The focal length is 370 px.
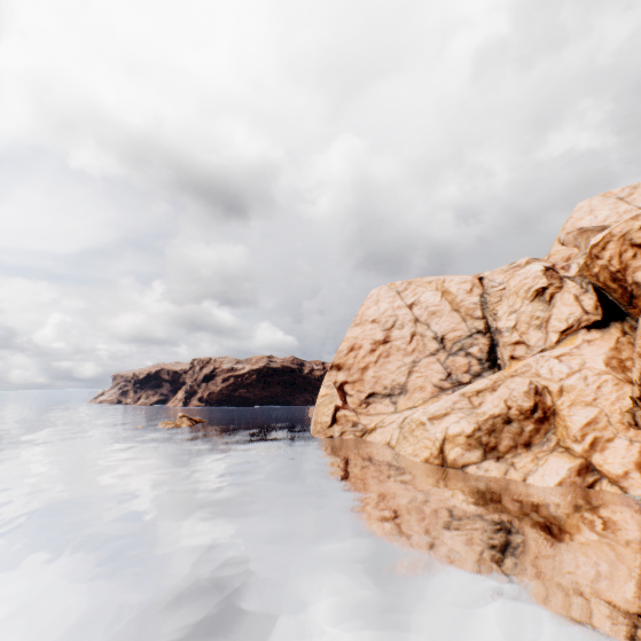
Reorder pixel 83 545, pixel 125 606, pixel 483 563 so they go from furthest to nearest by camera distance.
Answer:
pixel 83 545 → pixel 483 563 → pixel 125 606

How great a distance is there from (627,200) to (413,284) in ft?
119

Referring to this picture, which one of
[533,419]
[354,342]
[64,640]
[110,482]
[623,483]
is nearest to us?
[64,640]

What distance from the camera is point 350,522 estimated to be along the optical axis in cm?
2241

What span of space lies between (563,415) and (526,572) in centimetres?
2127

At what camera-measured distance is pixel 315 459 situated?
3949cm

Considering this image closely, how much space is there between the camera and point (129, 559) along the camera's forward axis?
17834 mm

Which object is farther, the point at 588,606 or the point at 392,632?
the point at 588,606

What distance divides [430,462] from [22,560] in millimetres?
32227

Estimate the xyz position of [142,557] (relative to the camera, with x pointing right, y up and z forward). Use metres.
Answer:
(-8.83, -11.78, 17.96)

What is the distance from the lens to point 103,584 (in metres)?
15.6

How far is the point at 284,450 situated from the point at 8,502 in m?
26.3

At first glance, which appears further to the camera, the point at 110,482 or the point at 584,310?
the point at 584,310

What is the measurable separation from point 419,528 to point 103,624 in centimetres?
1598

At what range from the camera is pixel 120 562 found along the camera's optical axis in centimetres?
1750

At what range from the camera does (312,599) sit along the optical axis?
14.7 metres

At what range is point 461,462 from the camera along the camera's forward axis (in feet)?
114

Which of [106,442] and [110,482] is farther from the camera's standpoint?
[106,442]

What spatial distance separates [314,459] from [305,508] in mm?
14908

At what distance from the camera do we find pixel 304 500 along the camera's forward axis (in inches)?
1037

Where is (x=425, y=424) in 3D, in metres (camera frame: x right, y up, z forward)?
(11.28, -11.28, 40.18)

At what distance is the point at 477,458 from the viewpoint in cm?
3455

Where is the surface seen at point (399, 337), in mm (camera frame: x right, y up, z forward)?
(14187, -3186, 67107)
